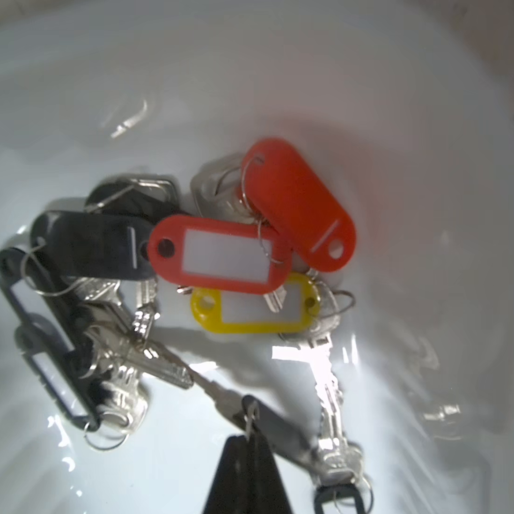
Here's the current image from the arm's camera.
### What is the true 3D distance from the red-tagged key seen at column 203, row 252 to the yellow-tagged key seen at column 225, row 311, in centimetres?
Approximately 2.4 cm.

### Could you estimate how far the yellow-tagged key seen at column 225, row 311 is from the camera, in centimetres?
Approximately 11.7 cm.

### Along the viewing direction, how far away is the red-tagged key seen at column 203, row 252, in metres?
Approximately 0.106 m.

